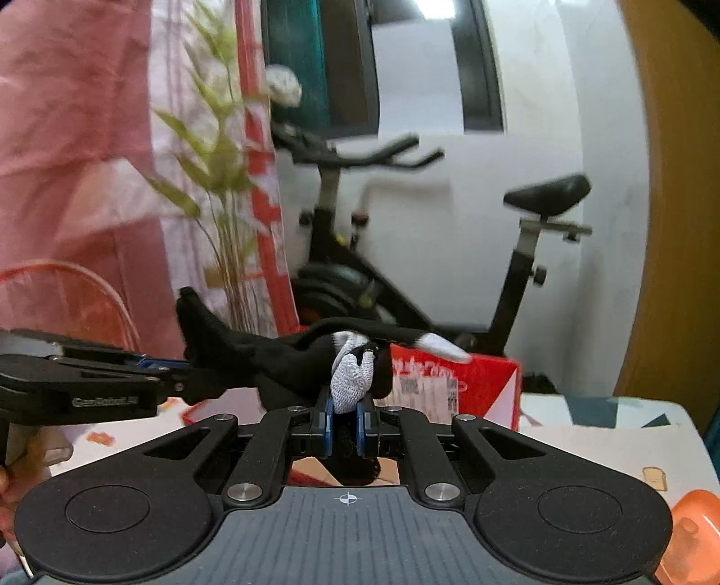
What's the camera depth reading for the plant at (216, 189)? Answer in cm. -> 67.9
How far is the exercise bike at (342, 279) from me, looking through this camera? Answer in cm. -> 100.6
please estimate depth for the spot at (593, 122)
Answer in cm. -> 64.8
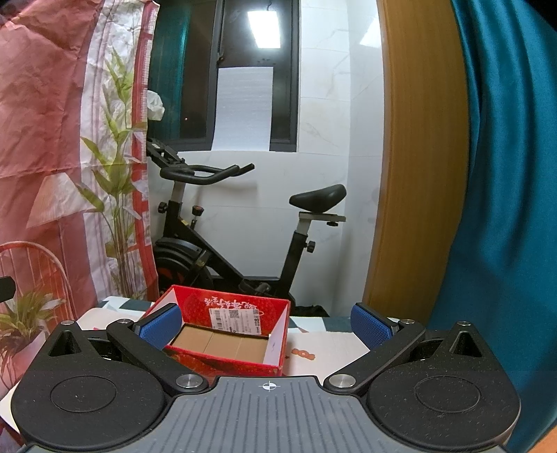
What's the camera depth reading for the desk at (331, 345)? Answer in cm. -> 62.7
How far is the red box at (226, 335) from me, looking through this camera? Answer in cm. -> 65.2
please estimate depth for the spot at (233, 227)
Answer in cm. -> 142.1
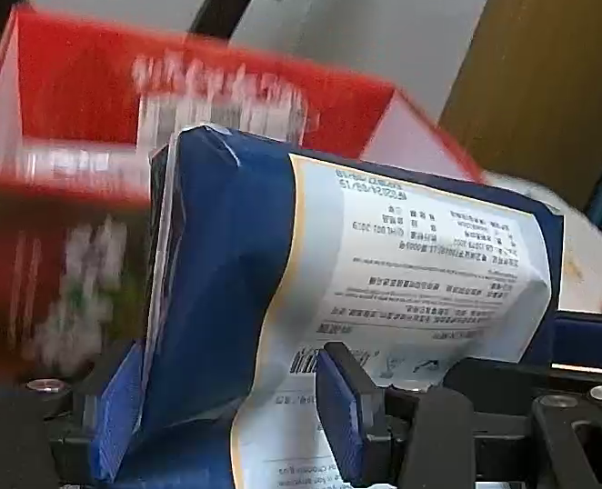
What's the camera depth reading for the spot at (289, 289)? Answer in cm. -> 15.0
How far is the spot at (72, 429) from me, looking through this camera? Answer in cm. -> 9.2
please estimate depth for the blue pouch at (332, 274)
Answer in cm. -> 15.3
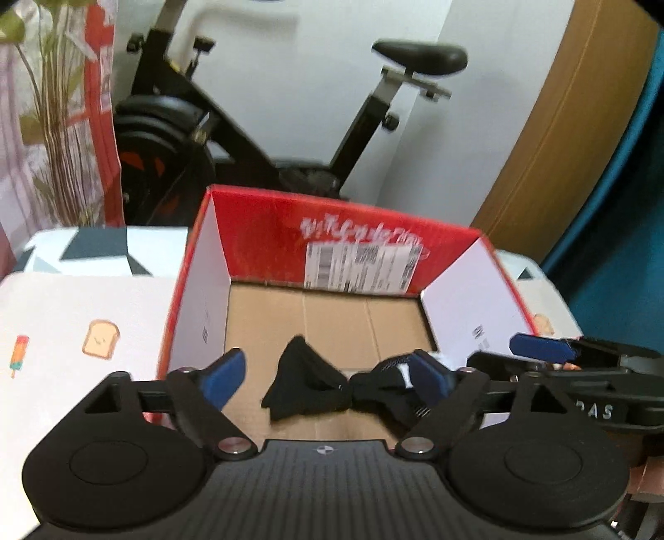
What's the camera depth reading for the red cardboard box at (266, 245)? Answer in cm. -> 31.3
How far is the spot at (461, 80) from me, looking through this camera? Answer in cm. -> 72.3
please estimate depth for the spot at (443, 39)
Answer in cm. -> 76.3
